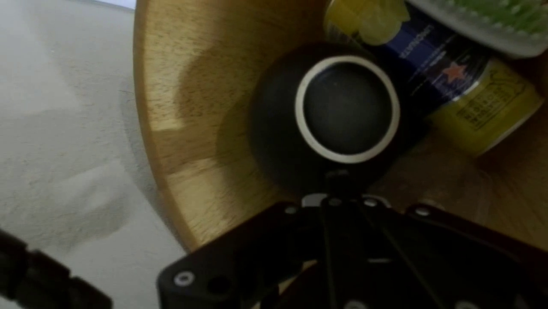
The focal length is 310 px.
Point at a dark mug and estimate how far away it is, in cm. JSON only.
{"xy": [332, 123], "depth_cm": 17.1}
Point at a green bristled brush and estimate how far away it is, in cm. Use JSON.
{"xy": [505, 24], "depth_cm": 17.1}
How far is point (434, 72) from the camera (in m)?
0.194
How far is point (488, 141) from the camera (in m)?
0.191
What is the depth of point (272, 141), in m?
0.180
